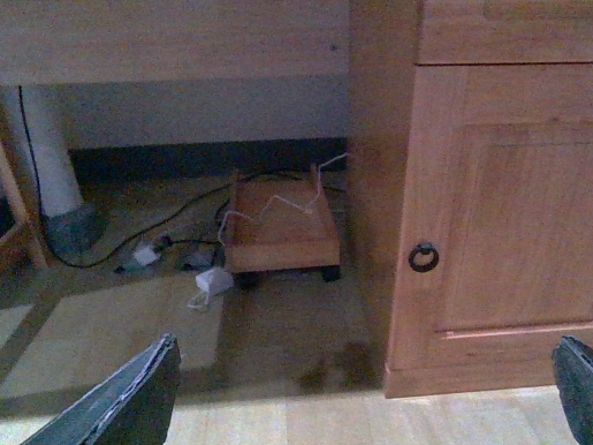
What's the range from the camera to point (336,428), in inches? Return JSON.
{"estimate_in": 28.1}
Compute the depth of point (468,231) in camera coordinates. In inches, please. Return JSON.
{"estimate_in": 24.0}
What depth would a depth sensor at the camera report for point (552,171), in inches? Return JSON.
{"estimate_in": 22.6}
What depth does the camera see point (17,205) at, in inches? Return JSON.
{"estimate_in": 43.0}
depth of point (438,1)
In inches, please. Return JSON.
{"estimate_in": 18.8}
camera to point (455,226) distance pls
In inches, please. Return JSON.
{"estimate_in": 23.8}
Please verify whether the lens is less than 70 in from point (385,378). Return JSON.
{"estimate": true}
